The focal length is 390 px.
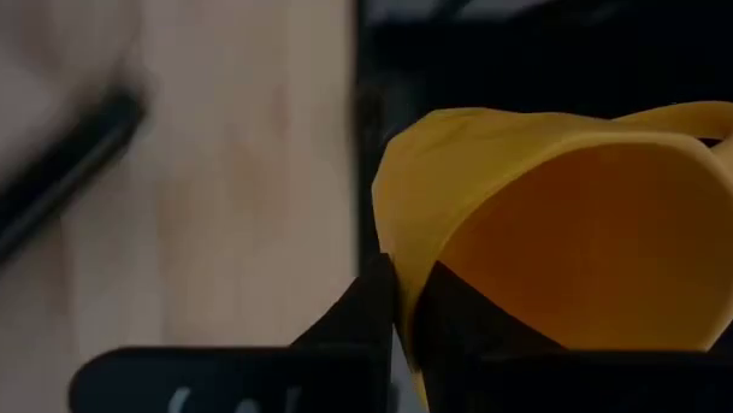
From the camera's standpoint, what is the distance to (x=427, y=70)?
312 mm

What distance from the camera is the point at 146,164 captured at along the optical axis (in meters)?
0.24

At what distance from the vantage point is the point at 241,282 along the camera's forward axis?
0.917 feet

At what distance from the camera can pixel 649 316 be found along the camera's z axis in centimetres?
11.2

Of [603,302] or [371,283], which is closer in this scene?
[371,283]

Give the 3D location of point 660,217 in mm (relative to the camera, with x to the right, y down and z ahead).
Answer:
(83, 3, 108)

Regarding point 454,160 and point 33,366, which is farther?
point 33,366

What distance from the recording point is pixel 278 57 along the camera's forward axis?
0.29m

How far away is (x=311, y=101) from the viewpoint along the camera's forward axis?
30.3cm

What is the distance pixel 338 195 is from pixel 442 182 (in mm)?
227

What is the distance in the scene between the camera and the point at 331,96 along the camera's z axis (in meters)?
0.31

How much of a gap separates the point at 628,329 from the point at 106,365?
0.433 ft

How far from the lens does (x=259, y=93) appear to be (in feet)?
0.92

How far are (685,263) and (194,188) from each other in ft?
0.84

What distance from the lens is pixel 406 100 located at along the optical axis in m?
0.31

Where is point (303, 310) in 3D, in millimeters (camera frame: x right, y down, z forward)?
(-50, 82, 310)

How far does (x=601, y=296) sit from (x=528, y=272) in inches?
0.96

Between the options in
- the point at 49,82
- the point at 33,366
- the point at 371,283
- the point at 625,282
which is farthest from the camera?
the point at 33,366

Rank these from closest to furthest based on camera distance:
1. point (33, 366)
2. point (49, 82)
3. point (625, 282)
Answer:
point (625, 282) → point (49, 82) → point (33, 366)

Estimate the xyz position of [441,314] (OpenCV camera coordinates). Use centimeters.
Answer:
(1.4, 2.0, 7.3)

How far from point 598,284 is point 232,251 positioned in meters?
0.23

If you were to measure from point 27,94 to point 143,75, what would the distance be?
71 millimetres

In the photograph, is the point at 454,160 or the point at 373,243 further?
the point at 373,243
